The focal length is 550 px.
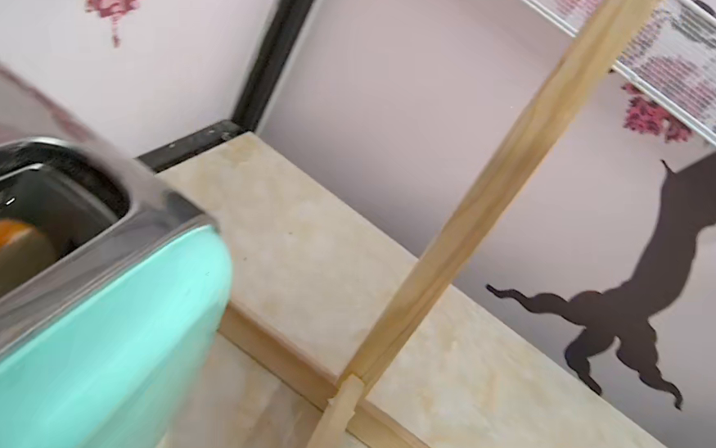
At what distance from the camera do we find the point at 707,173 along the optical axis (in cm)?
61.1

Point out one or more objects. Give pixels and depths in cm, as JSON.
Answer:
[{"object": "toaster", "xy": [36, 377], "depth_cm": 11.4}]

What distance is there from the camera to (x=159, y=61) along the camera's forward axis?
500 millimetres

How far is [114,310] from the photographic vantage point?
0.455ft

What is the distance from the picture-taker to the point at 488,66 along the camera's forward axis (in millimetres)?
645

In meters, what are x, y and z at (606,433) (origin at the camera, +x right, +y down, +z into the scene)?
(0.259, 0.206, 0.608)

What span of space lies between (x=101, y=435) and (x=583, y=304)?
66.5cm

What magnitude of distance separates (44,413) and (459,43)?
610 mm

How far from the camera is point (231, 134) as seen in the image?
69.2cm

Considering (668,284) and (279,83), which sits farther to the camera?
(279,83)

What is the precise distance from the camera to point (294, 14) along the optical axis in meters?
0.67

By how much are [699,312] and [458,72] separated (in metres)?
0.38

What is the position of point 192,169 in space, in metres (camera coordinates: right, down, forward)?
(-0.176, -0.054, 0.565)

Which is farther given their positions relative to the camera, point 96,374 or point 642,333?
point 642,333

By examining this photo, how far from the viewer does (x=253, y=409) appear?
38.3cm

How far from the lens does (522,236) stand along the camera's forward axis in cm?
69.9

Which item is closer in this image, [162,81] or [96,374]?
[96,374]

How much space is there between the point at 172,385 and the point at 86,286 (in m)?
0.06
